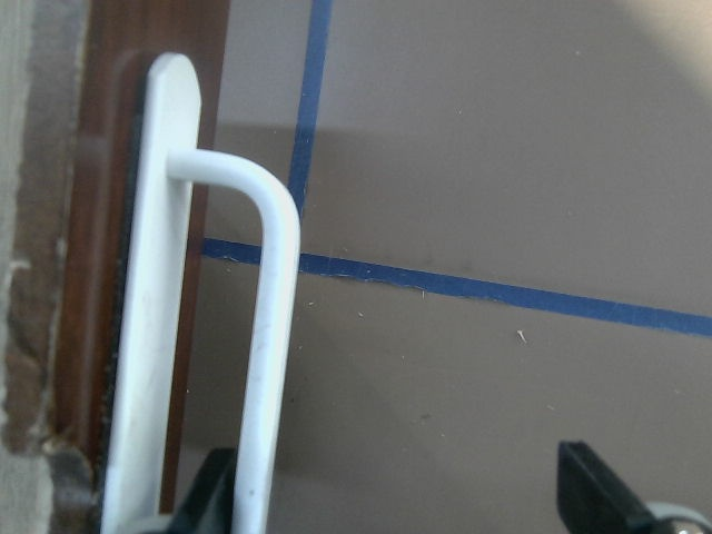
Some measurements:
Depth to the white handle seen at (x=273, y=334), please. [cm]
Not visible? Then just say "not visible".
11.3 cm.
